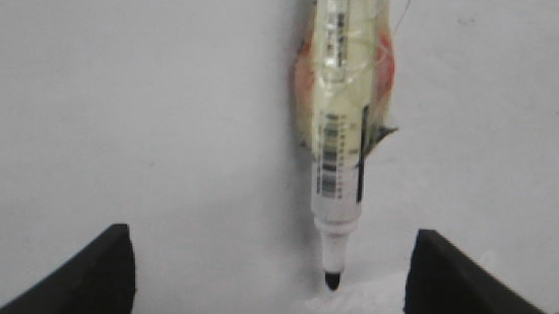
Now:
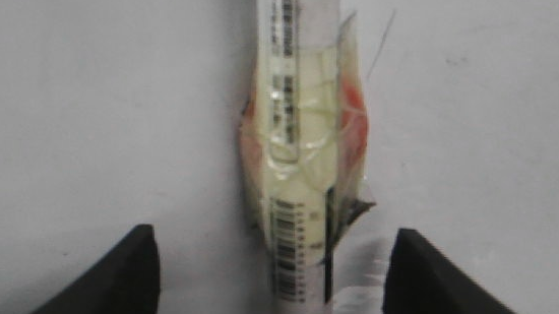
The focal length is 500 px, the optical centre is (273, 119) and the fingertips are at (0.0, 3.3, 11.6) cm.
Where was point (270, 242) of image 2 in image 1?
[317, 151]
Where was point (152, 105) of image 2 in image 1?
[226, 46]
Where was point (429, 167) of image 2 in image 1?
[441, 109]
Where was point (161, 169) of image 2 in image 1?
[229, 98]
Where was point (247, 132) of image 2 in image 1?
[302, 66]
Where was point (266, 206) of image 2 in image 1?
[316, 121]
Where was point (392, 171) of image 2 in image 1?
[411, 110]
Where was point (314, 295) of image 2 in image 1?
[349, 193]
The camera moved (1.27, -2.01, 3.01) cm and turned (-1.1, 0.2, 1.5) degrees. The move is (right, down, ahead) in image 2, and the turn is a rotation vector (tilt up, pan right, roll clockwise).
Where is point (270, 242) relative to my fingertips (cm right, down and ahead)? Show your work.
Match in image 1: (317, 151)
Lens distortion: small
Corrected for the turn = (317, 151) rotated by (1.1, -0.2, -1.5) degrees = (316, 140)
Shift in y = 140 - 242 = -102 px
Pixels from centre = 140 - 119 = 21 px
Depth = (focal length · move down - pixels from centre · move ahead) / shift = (500 · (-2.01) - 21 · 3.01) / (-102) = (-1005 - 63.21) / (-102) = -1068.21 / (-102) = 10.5 cm
Right of the camera = (x - centre x) · depth / focal length = (270 - 273) · 10.5 / 500 = -0.1 cm
Down from the camera = (y - centre y) · depth / focal length = (242 - 119) · 10.5 / 500 = 2.6 cm
From the fingertips = (right, down, depth) - fingertips = (-0.1, 2.6, 10.5) - (0.0, 3.3, 11.6) = (-0.1, -0.7, -1.1) cm
Would the fingertips close on that exact spot? maybe
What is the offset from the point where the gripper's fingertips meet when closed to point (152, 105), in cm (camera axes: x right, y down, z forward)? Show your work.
Match in image 1: (226, 46)
Lens distortion: small
Corrected for the turn = (226, 46) rotated by (1.1, -0.2, -1.5) degrees = (222, 37)
Shift in x = 222 - 152 = 70 px
Pixels from centre = 222 - 273 = -51 px
Depth = (focal length · move right - pixels from centre · move ahead) / shift = (500 · 1.27 - (-51) · 3.01) / 70 = (635 - (-153.51)) / 70 = 788.51 / 70 = 11.3 cm
Right of the camera = (x - centre x) · depth / focal length = (152 - 273) · 11.3 / 500 = -2.7 cm
Down from the camera = (y - centre y) · depth / focal length = (105 - 119) · 11.3 / 500 = -0.3 cm
From the fingertips = (right, down, depth) - fingertips = (-2.7, -0.3, 11.3) - (0.0, 3.3, 11.6) = (-2.7, -3.6, -0.3) cm
Would the fingertips close on that exact spot? no
